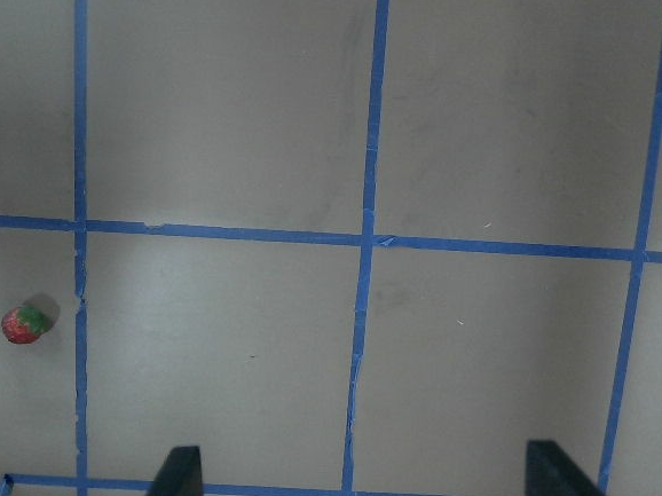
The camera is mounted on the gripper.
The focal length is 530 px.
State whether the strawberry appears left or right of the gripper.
left

